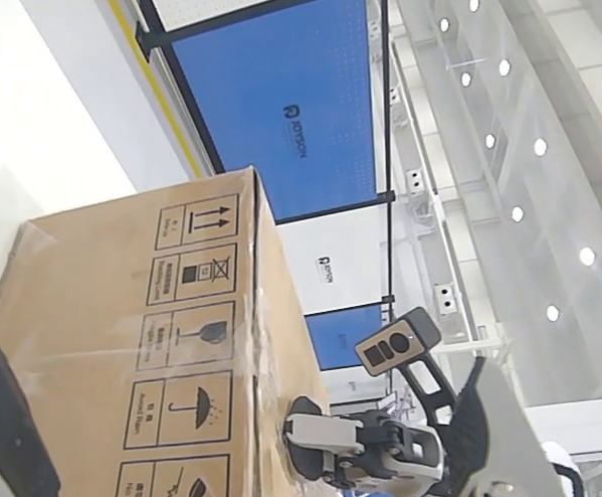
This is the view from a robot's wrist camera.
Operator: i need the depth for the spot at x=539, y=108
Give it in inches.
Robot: Approximately 259.7 in.
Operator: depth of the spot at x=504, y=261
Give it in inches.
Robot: Somewhere near 278.5 in.
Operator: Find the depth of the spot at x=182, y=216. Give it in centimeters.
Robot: The camera is 27.4 cm from the spot at x=182, y=216.
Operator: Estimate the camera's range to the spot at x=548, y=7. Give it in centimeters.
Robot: I'd estimate 636.6 cm.
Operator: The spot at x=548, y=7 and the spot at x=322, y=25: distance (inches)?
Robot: roughly 201.1 in
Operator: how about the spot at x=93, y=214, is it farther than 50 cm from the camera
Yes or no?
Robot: no
